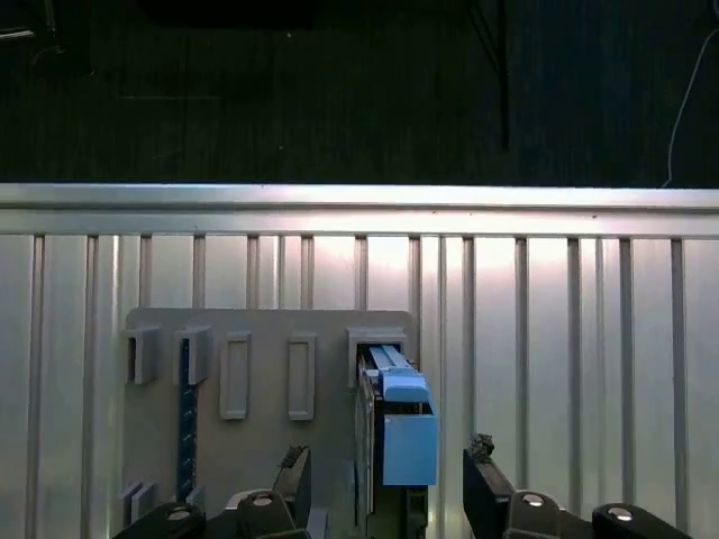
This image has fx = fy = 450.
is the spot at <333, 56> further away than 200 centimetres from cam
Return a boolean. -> False
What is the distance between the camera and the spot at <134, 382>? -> About 31.4 centimetres.
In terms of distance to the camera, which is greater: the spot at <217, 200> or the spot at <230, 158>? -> The spot at <230, 158>.
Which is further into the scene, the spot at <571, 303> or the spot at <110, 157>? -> The spot at <110, 157>.
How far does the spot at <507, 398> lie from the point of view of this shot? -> About 32.7 centimetres.
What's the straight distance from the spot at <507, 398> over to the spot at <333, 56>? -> About 107.6 centimetres.
